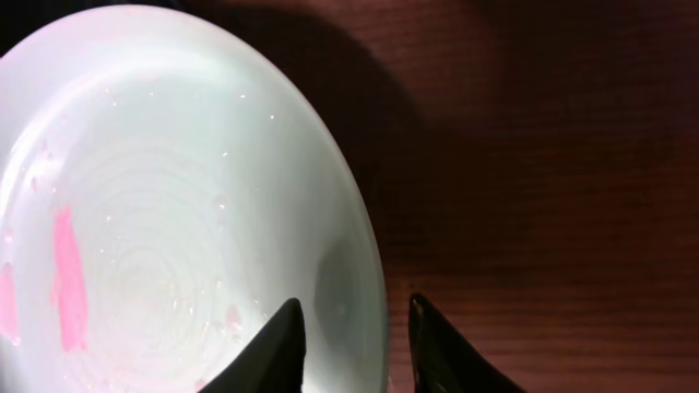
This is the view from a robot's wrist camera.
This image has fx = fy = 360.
Question: Estimate the true distance between pixel x=508, y=54 and pixel x=147, y=237. Report lengths in inches. Reply in plain English.
Answer: It comes to 5.8 inches.

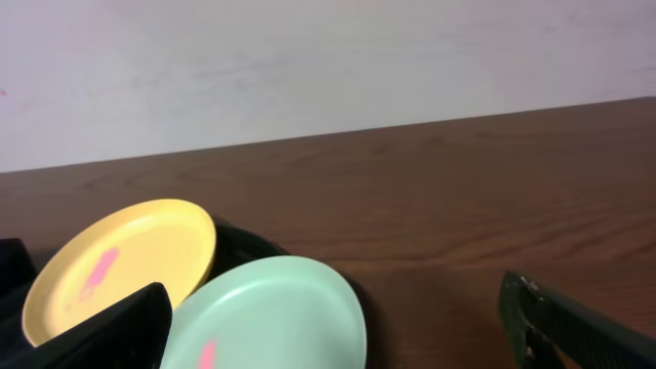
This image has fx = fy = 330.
Question: Estimate the true distance between pixel x=482, y=191 and pixel x=187, y=122. Report lengths in inches. Reply in plain English.
Answer: It comes to 20.3 inches.

